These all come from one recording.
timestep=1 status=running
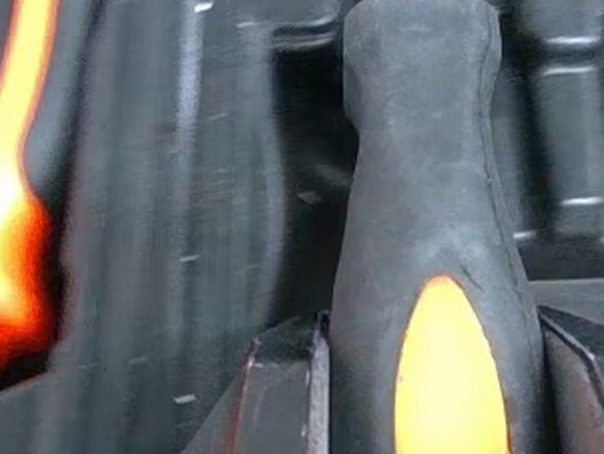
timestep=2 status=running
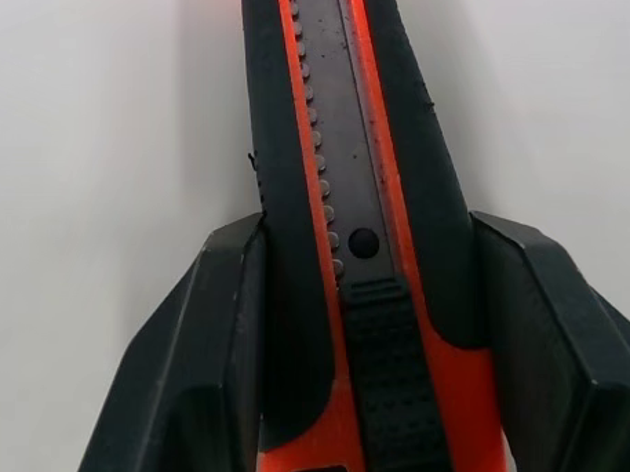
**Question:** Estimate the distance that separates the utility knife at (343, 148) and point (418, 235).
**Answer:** Approx. 0.8 inches

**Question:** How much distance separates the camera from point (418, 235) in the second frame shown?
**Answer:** Approx. 3.4 inches

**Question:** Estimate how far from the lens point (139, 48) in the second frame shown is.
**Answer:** Approx. 4.2 inches

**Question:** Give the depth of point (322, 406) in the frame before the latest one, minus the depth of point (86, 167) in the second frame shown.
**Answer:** -1.2 inches

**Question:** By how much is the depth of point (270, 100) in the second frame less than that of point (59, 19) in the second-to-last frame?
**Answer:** 1.0 inches

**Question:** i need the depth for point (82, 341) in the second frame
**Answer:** Approx. 3.7 inches

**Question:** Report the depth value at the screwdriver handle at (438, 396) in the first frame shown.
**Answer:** Approx. 2.9 inches

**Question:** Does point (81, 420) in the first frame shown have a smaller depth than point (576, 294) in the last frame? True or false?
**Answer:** False

